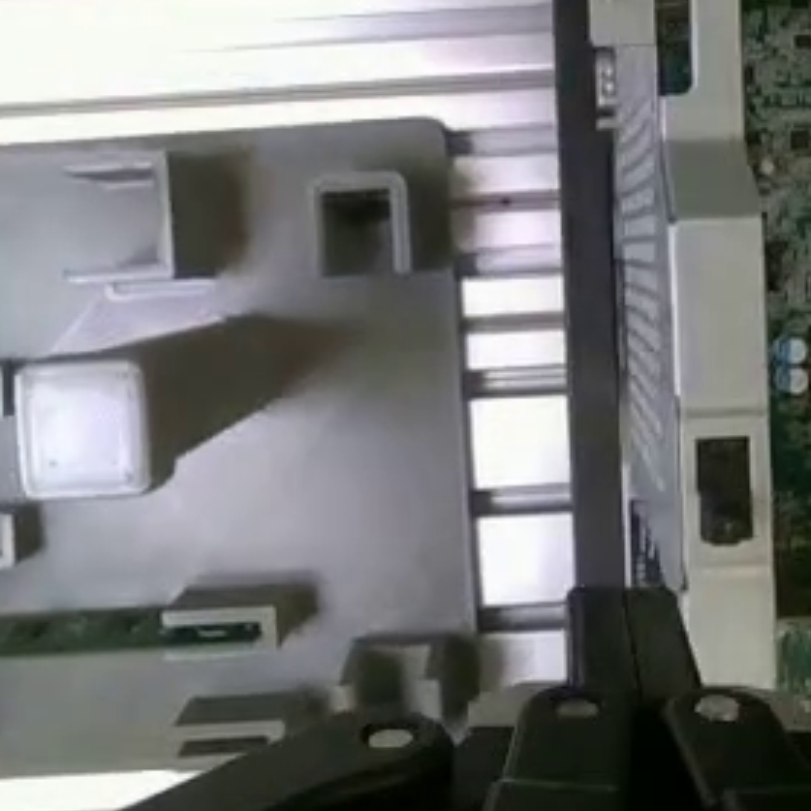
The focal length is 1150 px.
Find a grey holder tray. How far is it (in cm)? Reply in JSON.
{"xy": [135, 405], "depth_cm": 23.3}
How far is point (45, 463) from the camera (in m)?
0.235
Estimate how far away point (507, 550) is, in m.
0.381
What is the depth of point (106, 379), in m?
0.233
